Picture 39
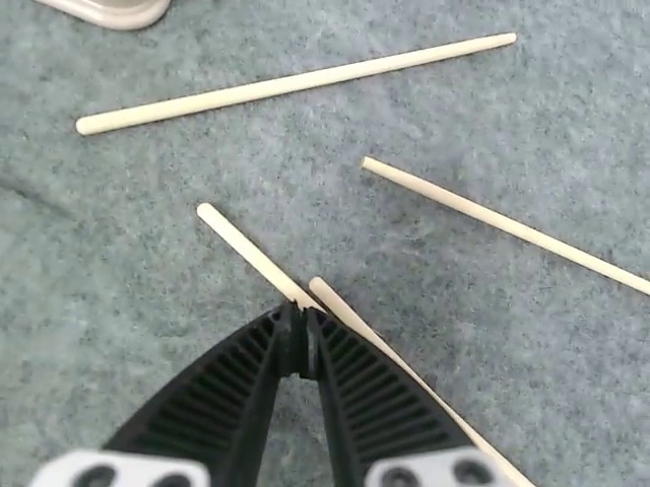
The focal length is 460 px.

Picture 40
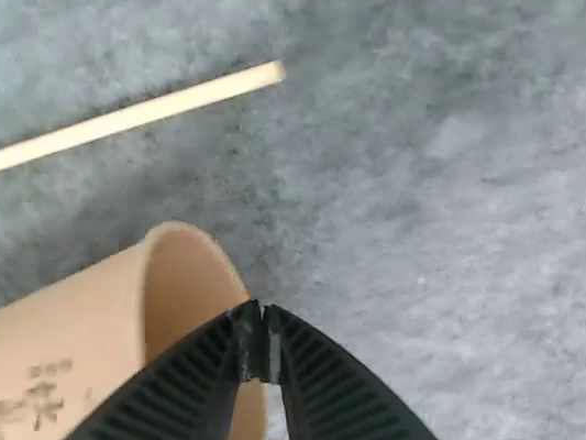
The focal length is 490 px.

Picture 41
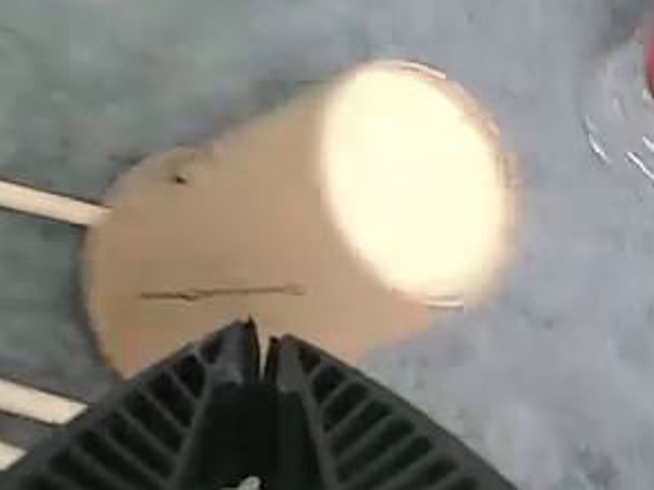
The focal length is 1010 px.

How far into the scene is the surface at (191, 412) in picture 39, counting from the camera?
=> 3.5 inches.
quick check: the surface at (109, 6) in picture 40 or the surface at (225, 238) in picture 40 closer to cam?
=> The surface at (109, 6) in picture 40.
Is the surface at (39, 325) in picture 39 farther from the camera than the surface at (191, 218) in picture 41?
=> No.
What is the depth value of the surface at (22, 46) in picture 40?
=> 5.7 inches.
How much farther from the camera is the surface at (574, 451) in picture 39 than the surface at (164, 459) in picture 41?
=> 3.1 inches.
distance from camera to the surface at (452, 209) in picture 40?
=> 6.4 inches.
